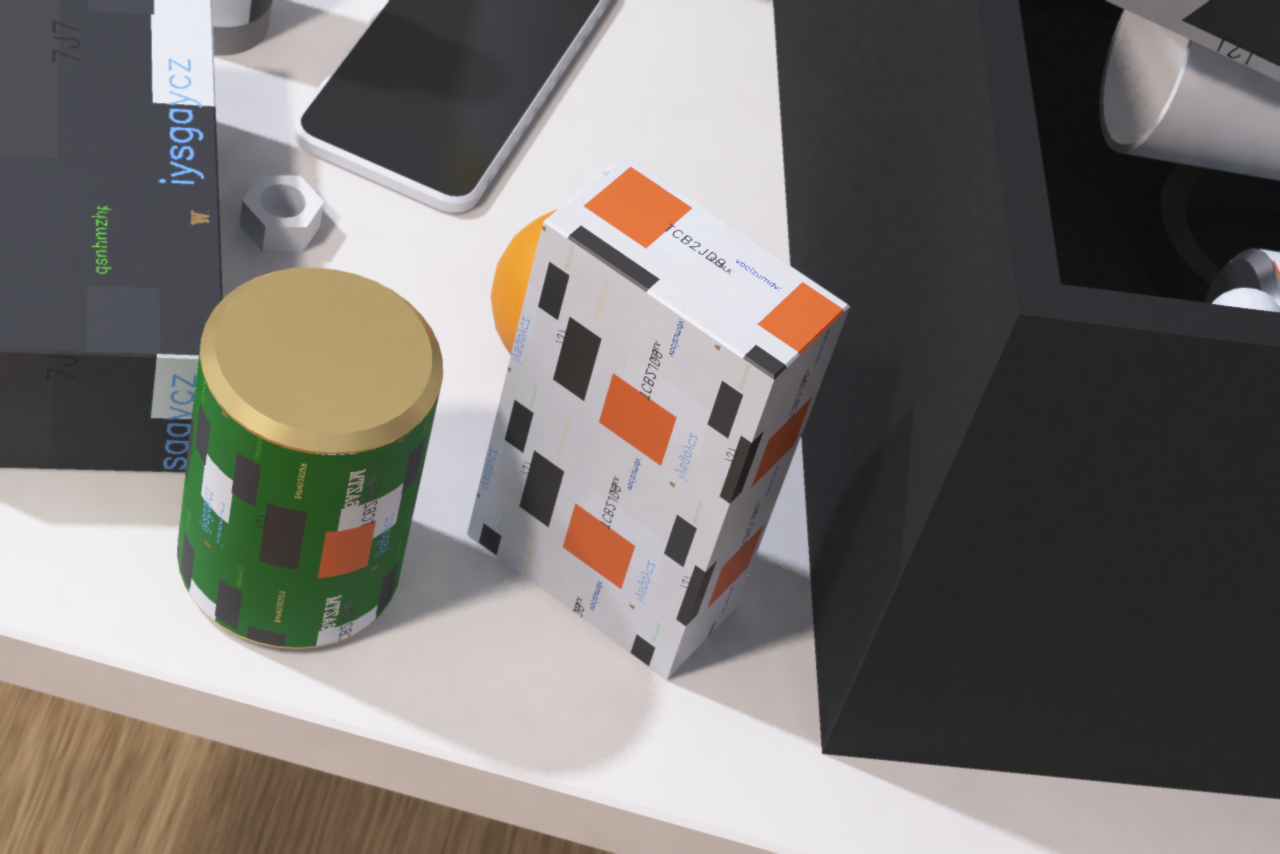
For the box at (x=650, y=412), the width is 9.4 centimeters.
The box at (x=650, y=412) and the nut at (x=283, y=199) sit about 23.2 centimeters from each other.
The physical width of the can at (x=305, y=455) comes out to 7.2 centimeters.
